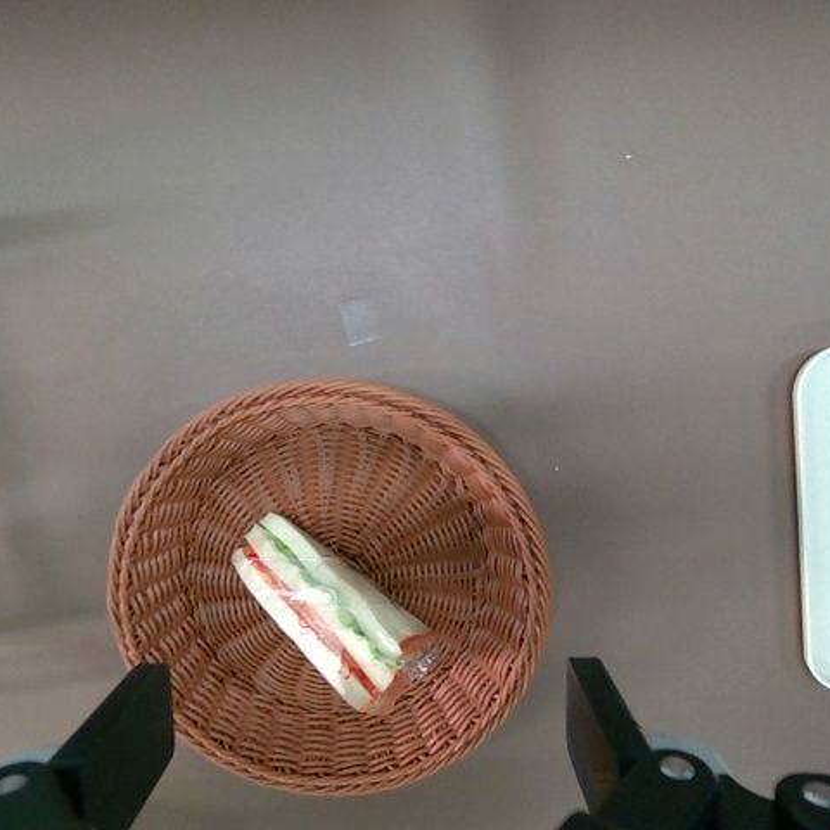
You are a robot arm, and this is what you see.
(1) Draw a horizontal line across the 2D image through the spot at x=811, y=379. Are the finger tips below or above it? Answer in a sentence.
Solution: In the 2D image, the finger tips are below the spot at x=811, y=379.
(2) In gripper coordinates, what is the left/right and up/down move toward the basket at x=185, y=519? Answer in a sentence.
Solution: To center the basket at x=185, y=519 on the tool axis, the gripper moves 14.5 cm left and 6.3 cm down.
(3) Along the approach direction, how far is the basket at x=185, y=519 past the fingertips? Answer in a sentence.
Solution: The remaining forward travel before the fingers are even with the basket at x=185, y=519 is 29.6 cm.
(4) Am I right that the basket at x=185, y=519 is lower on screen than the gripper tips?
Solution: No.
